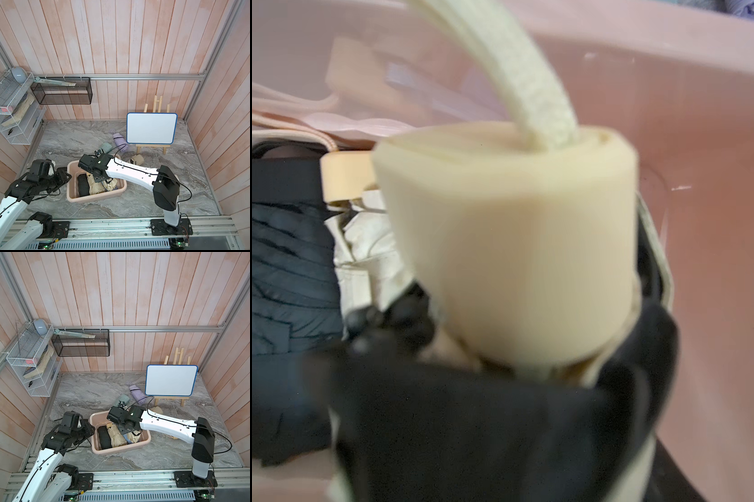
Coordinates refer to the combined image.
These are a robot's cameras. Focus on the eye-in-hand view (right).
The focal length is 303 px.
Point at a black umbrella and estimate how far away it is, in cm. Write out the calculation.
Pixel: (278, 289)
Opposite edges: (280, 158), (289, 459)
Size in the image = √((289 − 280)² + (459 − 158)²) = 301 px
True size ≈ 15.0 cm
Depth = focal length × true size ÷ size in the image = 303 × 15.0 ÷ 301 = 15.1 cm
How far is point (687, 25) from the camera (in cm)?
7.6
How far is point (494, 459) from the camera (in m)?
0.05
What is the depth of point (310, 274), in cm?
15.4
